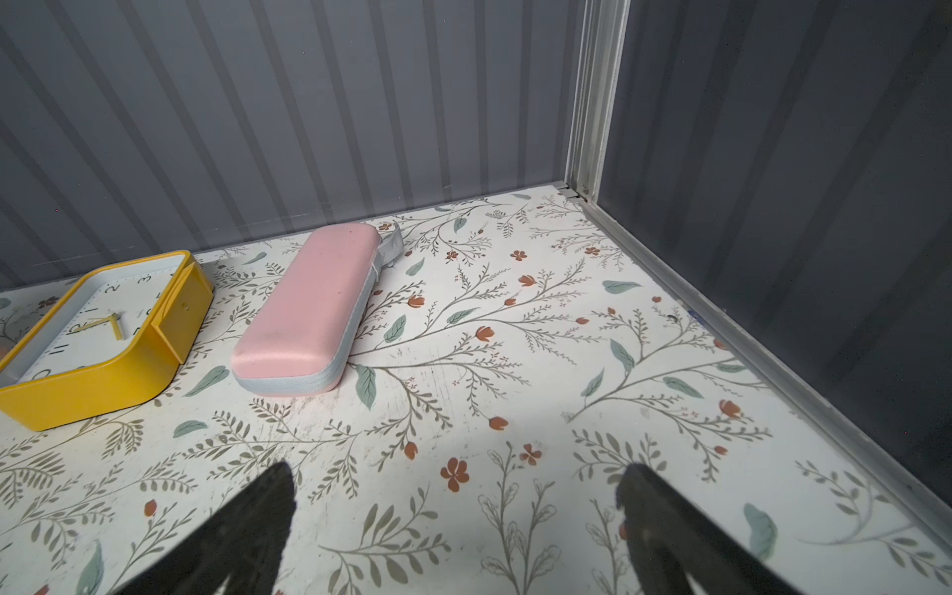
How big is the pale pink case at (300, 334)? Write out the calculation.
Actual size ≈ 17.3 cm
Opposite edges: (271, 395), (355, 223)
Size in pixels = √((355 − 271)² + (395 − 223)²) = 191 px
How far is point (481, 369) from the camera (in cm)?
25.3
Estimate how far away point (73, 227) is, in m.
0.395
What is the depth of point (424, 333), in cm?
28.6
